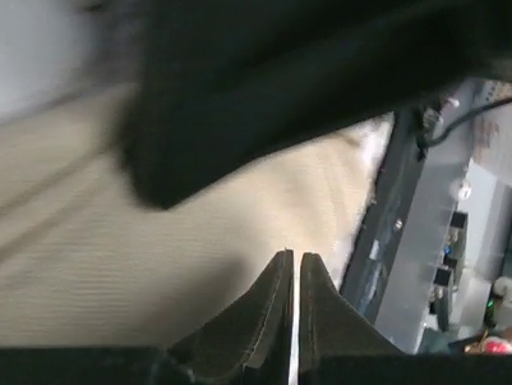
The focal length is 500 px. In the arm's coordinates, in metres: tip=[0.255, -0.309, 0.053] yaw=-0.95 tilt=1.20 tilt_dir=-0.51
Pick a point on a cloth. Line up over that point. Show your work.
Cloth: at (32, 247)
Spot straight below the gripper: (251, 251)
Gap right in the image ≈ -0.062 m
Gap up in the image ≈ 0.034 m
Image right, in the arm's axes = (cos(yaw), sin(yaw)) = (cos(-0.95), sin(-0.95)) = (0.582, -0.813)
Image up, in the arm's axes = (-sin(yaw), cos(yaw)) = (0.813, 0.582)
Move = gap right × image right + gap up × image up = -0.062 × (0.582, -0.813) + 0.034 × (0.813, 0.582) = (-0.008, 0.070) m
Target = tip + move = (0.255, -0.309) + (-0.008, 0.070) = (0.247, -0.239) m
Distance to move = √((-0.008)² + 0.070²) = 0.070 m
Already lined up (within 0.02 m)? 0.070 ≥ 0.02, so no
